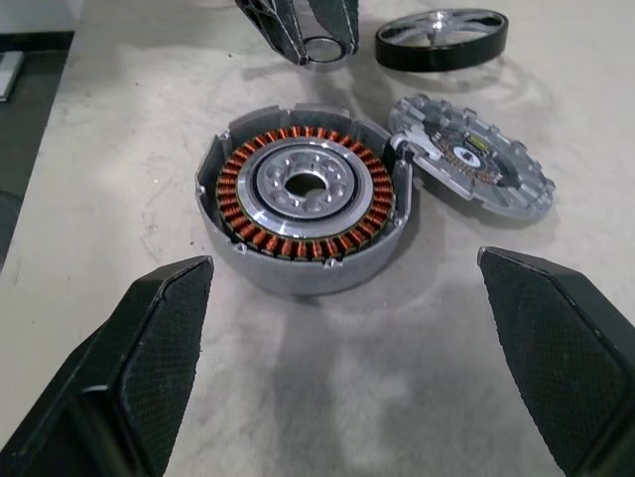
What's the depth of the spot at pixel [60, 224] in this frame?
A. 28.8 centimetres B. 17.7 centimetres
B
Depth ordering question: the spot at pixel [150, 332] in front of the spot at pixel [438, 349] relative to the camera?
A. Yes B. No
A
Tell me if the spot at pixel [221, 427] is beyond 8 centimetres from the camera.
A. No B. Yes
B
